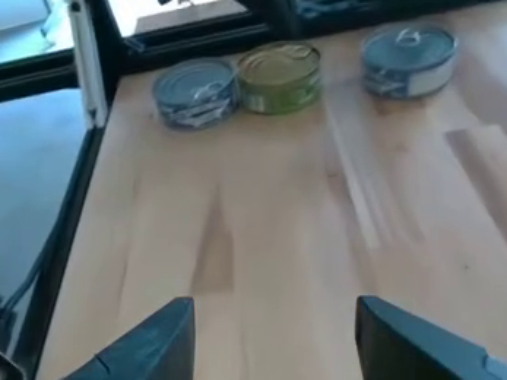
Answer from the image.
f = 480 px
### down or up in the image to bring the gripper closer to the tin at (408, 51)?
up

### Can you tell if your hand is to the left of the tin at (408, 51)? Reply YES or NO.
YES

